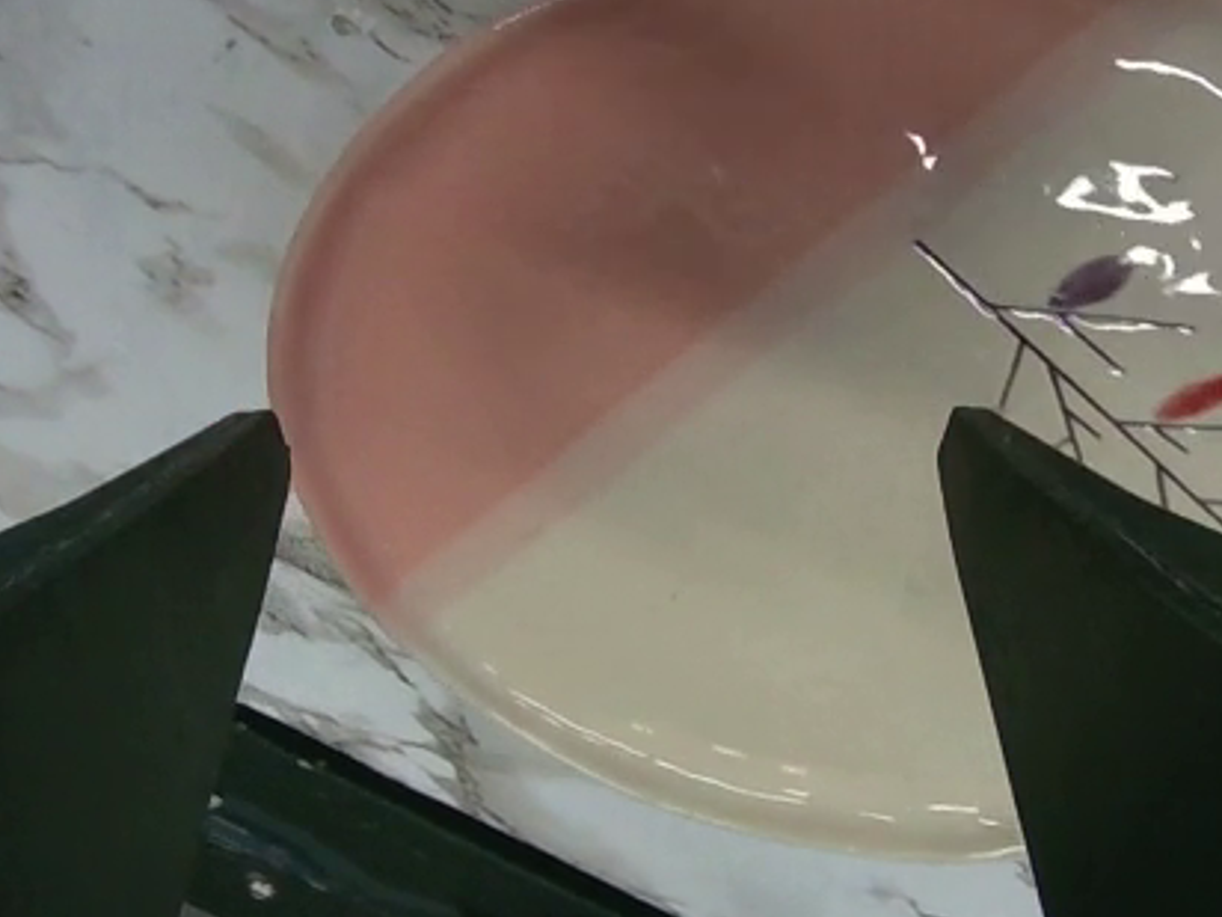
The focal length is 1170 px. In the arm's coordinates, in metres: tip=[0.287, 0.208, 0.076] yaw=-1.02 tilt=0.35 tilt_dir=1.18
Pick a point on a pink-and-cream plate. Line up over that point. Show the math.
Pink-and-cream plate: at (642, 307)
Going straight down, the gripper lands at: (666, 275)
Error right in the image ≈ -0.004 m
Error up in the image ≈ -0.007 m
Image right, in the arm's axes = (cos(yaw), sin(yaw)) = (cos(-1.02), sin(-1.02)) = (0.523, -0.852)
Image up, in the arm's axes = (-sin(yaw), cos(yaw)) = (0.852, 0.523)
Move = error right × image right + error up × image up = -0.004 × (0.523, -0.852) + (-0.007) × (0.852, 0.523) = (-0.008, 0.000) m
New position = tip + move = (0.287, 0.208) + (-0.008, 0.000) = (0.279, 0.208) m
Length of the move = √((-0.008)² + 0.000²) = 0.008 m
Lined up to begin with (within 0.02 m)? 0.008 < 0.02, so yes
